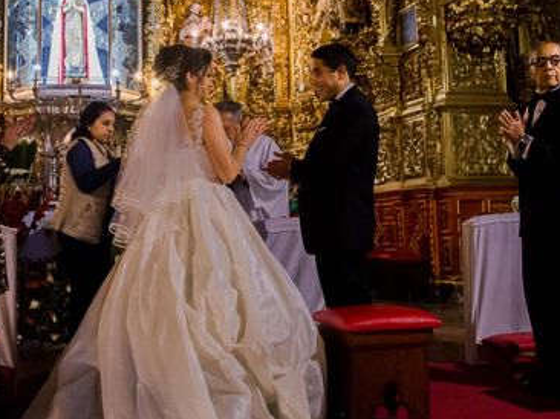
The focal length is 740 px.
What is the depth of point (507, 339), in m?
4.617
